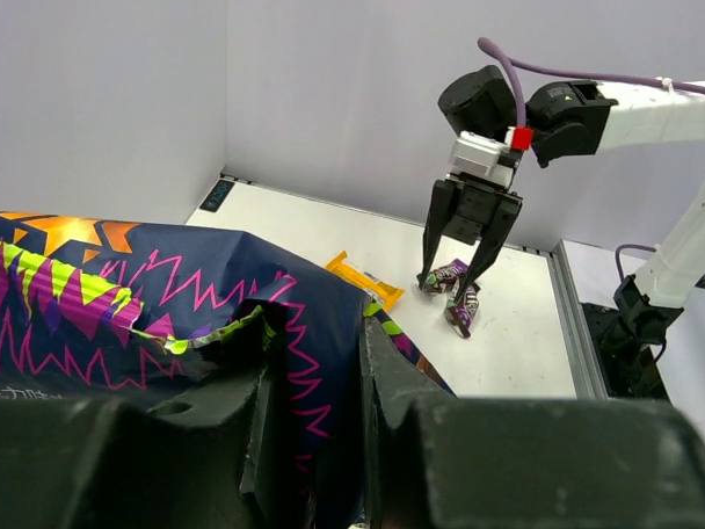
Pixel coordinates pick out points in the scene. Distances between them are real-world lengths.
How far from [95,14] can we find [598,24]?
70.5 centimetres

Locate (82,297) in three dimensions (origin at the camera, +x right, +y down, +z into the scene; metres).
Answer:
(-0.057, 0.007, 0.095)

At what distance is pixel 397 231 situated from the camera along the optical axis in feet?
3.011

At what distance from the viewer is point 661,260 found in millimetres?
649

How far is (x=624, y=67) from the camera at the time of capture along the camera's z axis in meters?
0.750

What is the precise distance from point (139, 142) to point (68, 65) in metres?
0.170

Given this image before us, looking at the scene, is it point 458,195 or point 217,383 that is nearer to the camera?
point 217,383

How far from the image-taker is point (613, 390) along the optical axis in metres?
0.710

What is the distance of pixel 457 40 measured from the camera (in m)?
0.763

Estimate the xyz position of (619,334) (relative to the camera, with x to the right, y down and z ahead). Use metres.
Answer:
(0.438, 0.115, 0.744)

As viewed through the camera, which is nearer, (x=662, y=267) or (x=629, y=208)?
(x=662, y=267)

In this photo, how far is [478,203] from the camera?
18.90 inches

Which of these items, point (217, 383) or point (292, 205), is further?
point (292, 205)

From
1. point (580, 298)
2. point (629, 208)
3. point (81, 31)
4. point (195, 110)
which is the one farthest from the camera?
point (629, 208)

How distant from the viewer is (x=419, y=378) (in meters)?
0.091

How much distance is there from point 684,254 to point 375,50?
573 mm

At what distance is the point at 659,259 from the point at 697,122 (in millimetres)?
231

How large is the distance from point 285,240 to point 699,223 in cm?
62.4

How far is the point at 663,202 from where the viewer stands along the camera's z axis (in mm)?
910

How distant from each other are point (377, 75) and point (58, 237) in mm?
800

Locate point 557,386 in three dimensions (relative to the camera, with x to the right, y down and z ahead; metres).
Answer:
(0.318, 0.190, 0.704)

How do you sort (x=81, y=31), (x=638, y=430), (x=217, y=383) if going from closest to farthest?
(x=638, y=430) → (x=217, y=383) → (x=81, y=31)

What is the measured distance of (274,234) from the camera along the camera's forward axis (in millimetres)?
847
